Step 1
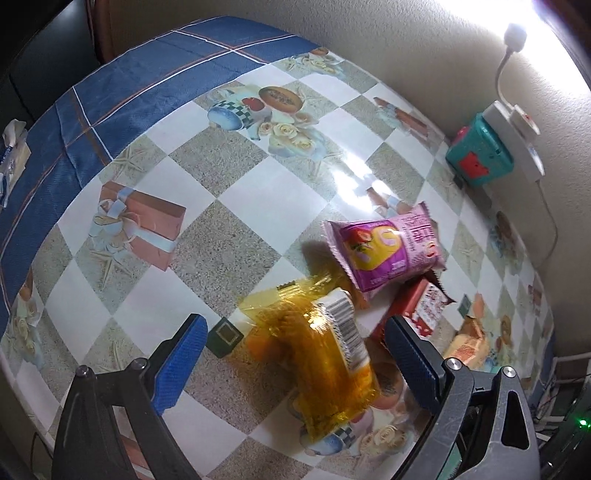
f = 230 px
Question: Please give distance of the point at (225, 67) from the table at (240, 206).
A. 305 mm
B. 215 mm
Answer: B

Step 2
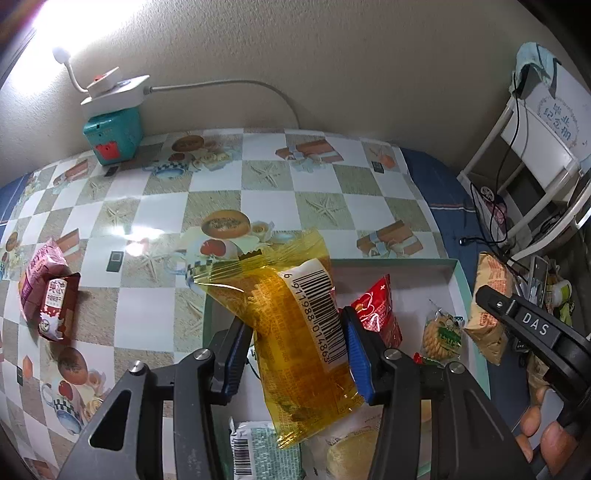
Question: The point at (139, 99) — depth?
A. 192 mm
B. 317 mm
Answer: A

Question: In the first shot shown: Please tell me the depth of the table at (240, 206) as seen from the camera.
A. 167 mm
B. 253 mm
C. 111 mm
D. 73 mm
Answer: A

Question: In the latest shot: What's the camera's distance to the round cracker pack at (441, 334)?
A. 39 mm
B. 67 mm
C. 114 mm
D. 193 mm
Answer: D

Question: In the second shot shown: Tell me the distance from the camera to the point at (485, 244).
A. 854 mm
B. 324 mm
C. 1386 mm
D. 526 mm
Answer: B

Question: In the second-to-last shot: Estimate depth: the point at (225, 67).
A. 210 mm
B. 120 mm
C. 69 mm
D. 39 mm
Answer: A

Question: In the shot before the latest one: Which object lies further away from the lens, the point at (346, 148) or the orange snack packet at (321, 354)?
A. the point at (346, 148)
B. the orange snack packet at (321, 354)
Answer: A

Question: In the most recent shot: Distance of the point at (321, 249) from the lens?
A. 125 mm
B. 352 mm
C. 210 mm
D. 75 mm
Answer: A

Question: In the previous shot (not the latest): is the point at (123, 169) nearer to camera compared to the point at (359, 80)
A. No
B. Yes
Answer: B

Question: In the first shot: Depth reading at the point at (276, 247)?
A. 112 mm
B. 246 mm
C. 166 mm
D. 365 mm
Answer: C

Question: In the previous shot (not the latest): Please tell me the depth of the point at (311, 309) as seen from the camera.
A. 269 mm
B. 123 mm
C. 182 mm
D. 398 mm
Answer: B

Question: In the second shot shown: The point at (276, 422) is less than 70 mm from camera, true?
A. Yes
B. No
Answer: B

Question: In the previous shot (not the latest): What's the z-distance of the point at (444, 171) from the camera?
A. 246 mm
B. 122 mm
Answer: A

